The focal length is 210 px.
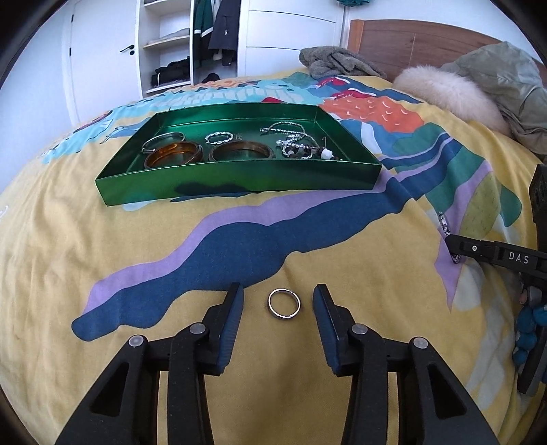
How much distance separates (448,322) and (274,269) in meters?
0.137

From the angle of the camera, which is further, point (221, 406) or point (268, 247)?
point (268, 247)

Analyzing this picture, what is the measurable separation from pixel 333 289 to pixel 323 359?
4.7 cm

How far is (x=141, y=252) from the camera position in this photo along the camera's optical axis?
0.139 metres

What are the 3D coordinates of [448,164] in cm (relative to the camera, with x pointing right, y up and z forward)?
(26.0, 10.5, 23.1)

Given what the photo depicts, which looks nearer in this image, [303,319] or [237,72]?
[303,319]

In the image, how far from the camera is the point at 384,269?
14.4cm

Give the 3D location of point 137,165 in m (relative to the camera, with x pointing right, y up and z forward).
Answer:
(-0.180, 0.086, 0.216)

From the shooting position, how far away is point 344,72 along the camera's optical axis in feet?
1.902

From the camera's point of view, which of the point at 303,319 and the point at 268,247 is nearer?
the point at 303,319

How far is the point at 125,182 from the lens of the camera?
0.156m

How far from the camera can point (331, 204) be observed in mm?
187

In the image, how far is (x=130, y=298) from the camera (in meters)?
0.114

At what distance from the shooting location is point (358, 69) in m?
0.566

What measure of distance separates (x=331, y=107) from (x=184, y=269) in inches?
17.75

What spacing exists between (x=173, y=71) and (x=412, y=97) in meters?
1.540

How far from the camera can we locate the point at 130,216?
161 mm

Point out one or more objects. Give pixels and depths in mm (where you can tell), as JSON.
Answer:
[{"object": "fur-trimmed coat", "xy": [479, 89]}, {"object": "twisted silver bracelet", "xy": [218, 137]}, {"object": "grey throw", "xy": [335, 61], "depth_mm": 570}, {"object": "ring", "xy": [284, 303]}, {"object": "bedspread", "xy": [68, 274]}, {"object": "green tray", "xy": [239, 178], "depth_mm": 182}]
